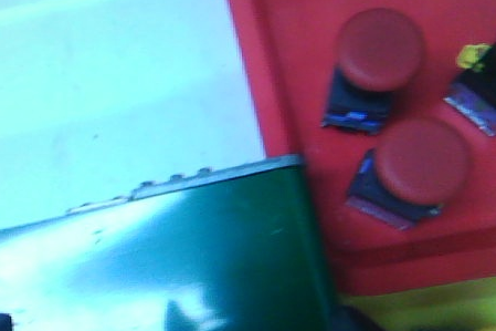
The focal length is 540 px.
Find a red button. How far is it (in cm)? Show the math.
Pixel: (380, 43)
Edge pixels: (338, 49), (423, 49)
Span in pixels = 423 − 338 = 85 px
Physical span ≈ 3.5 cm
Depth = focal length × physical span ÷ span in pixels = 540 × 3.5 ÷ 85 = 22.2 cm
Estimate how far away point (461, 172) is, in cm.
22.5
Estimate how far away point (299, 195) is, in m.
0.241
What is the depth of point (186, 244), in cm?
24.2
